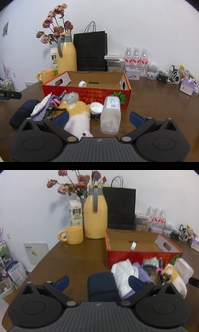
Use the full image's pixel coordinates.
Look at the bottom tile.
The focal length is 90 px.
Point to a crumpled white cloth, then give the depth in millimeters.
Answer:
(124,272), 238 millimeters

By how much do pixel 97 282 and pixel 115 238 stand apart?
0.320m

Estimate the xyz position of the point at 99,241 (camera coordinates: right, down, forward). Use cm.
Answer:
(0.1, -6.3, 49.8)

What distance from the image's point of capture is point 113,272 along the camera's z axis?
0.265 metres

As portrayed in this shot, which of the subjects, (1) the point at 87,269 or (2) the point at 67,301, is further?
(1) the point at 87,269

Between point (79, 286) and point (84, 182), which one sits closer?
point (79, 286)

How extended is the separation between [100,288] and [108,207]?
539mm

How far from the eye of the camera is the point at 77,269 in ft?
1.000

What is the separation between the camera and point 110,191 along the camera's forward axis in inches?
20.20

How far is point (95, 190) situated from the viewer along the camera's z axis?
0.370 m

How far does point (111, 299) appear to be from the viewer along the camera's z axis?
172mm

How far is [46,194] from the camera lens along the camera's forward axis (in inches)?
24.44

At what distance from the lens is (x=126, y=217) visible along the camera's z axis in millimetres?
576

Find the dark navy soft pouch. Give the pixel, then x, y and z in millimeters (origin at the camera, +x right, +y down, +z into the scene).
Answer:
(102, 286), at (9, 76, 201)

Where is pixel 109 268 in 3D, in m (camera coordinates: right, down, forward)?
(0.035, 0.052, 0.306)

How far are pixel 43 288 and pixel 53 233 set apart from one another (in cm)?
85.4

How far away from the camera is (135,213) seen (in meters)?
0.582

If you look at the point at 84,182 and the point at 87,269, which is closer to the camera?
the point at 87,269

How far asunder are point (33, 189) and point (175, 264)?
119.0cm
